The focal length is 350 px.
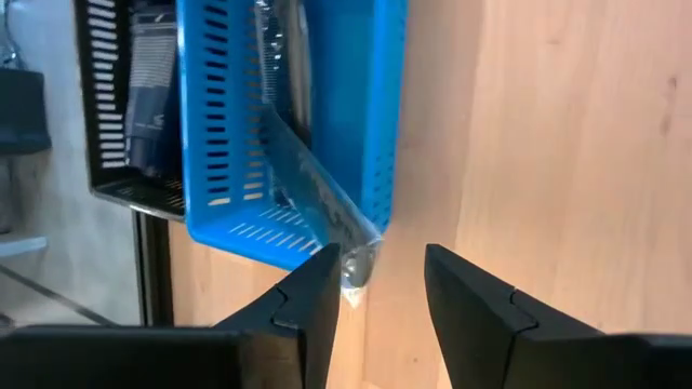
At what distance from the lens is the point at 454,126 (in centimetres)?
17.5

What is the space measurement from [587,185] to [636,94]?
4.0cm

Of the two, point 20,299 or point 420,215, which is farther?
point 20,299

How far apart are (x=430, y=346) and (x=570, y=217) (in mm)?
102

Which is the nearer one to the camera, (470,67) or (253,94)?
(470,67)

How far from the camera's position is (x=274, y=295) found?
2.78 inches

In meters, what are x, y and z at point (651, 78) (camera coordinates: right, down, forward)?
(0.119, -0.047, 0.137)

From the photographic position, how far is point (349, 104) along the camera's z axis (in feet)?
0.65

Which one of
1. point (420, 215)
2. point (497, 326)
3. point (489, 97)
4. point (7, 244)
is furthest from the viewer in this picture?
point (7, 244)

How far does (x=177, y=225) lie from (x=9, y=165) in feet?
10.14

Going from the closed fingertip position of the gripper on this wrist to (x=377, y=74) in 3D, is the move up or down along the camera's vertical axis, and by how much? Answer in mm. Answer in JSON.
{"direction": "up", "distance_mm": 68}

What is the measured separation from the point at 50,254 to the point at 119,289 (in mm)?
812

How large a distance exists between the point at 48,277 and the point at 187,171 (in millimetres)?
3027

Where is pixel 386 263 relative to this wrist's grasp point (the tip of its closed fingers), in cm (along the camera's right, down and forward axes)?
(1.2, 1.9, 9.5)

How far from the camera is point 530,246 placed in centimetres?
16.7

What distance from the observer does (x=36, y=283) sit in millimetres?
2501

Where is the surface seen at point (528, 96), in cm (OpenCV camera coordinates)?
(8.1, -4.6, 15.8)

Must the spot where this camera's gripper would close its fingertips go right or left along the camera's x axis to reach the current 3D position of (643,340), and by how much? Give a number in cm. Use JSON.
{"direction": "right", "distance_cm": 2.0}

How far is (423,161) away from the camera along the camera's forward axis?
7.30 inches

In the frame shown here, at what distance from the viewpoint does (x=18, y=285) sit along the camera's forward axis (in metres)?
2.66

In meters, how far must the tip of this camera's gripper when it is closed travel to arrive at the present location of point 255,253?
0.09

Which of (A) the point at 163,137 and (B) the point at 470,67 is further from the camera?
(A) the point at 163,137

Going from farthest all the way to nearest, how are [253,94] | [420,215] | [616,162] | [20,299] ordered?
[20,299] > [253,94] > [420,215] > [616,162]

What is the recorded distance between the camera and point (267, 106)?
214 millimetres

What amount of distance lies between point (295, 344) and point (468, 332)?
0.04 meters

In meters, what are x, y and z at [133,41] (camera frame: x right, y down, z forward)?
(-0.139, -0.101, 0.223)

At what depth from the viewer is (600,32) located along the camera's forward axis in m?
0.14
